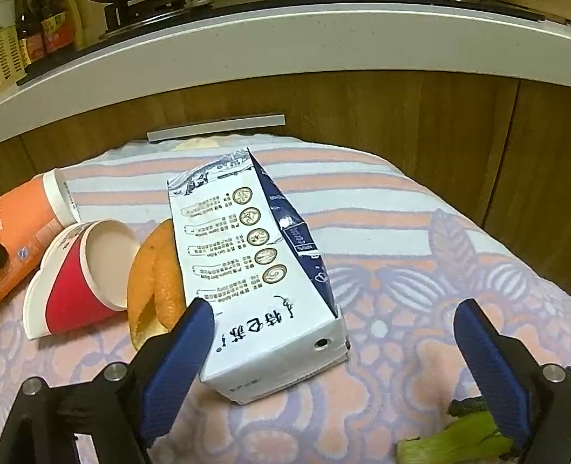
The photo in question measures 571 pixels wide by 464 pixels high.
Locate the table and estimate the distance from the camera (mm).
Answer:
[446,256], 172 mm

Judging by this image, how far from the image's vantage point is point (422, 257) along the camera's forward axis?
174 millimetres

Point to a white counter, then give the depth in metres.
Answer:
(338, 39), 0.229 metres

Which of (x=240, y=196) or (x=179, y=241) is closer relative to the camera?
(x=179, y=241)

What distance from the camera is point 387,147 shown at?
1.012ft

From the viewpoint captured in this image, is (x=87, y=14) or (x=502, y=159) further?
(x=87, y=14)

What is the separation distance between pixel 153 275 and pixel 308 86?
0.206 m

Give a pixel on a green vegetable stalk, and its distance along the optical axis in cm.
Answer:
[451,445], 9.6 cm

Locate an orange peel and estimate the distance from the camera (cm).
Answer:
(154, 277), 14.7 cm

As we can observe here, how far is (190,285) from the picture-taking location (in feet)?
0.439

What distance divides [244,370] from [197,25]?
29.2 centimetres

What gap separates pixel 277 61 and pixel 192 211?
0.511ft

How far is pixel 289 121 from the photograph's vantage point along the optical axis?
298mm

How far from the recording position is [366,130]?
29.9cm

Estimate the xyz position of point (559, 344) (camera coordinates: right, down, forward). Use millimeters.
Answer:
(136, 61, 120)

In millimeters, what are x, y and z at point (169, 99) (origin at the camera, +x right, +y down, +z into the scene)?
(-116, -125, 290)

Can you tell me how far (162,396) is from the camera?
0.079 metres

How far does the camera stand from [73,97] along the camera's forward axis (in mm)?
276

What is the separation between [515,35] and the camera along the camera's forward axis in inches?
7.66

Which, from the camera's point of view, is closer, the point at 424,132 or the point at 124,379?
the point at 124,379

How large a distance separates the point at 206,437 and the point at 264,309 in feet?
0.219
